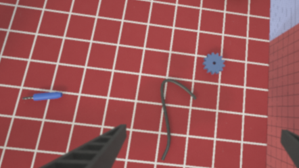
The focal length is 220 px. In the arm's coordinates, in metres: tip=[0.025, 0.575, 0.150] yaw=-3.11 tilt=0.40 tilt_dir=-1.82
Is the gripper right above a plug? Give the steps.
Plug: pixel (44, 96)
Going straight down, the gripper lands at: (176, 117)
Offset right in the picture ≈ -0.211 m
Offset up in the picture ≈ 0.028 m
Picture right, in the arm's axes = (cos(yaw), sin(yaw)) = (cos(-3.11), sin(-3.11)) = (-1.000, -0.032)
Picture up, in the arm's axes = (-sin(yaw), cos(yaw)) = (0.032, -1.000)
Move = offset right × picture right + offset up × picture up = -0.211 × (-1.000, -0.032) + 0.028 × (0.032, -1.000) = (0.212, -0.021) m
New position = tip + move = (0.025, 0.575) + (0.212, -0.021) = (0.237, 0.554) m
Length of the move = √(0.212² + (-0.021)²) = 0.213 m
Lined up (within 0.02 m)? 0.213 ≥ 0.02, so no
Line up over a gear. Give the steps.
Gear: pixel (211, 65)
Going straight down, the gripper lands at: (176, 117)
Offset right in the picture ≈ 0.057 m
Offset up in the picture ≈ 0.089 m
Picture right, in the arm's axes = (cos(yaw), sin(yaw)) = (cos(-3.11), sin(-3.11)) = (-1.000, -0.032)
Picture up, in the arm's axes = (-sin(yaw), cos(yaw)) = (0.032, -1.000)
Move = offset right × picture right + offset up × picture up = 0.057 × (-1.000, -0.032) + 0.089 × (0.032, -1.000) = (-0.054, -0.091) m
New position = tip + move = (0.025, 0.575) + (-0.054, -0.091) = (-0.029, 0.484) m
Length of the move = √((-0.054)² + (-0.091)²) = 0.106 m
Lined up before the move (within 0.02 m)? 0.106 ≥ 0.02, so no
